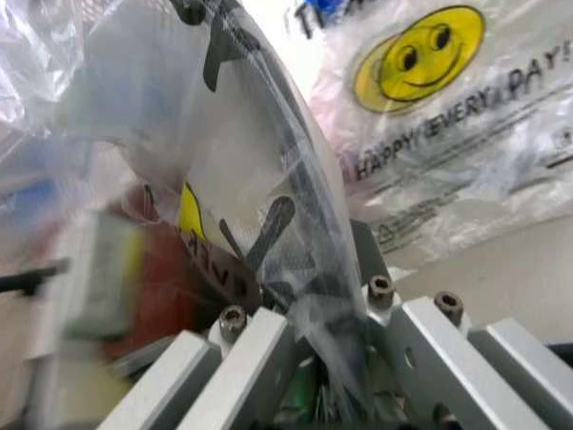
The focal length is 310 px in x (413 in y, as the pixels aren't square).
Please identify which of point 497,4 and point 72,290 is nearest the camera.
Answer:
Point 72,290.
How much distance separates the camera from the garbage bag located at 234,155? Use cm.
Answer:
10.1 cm.
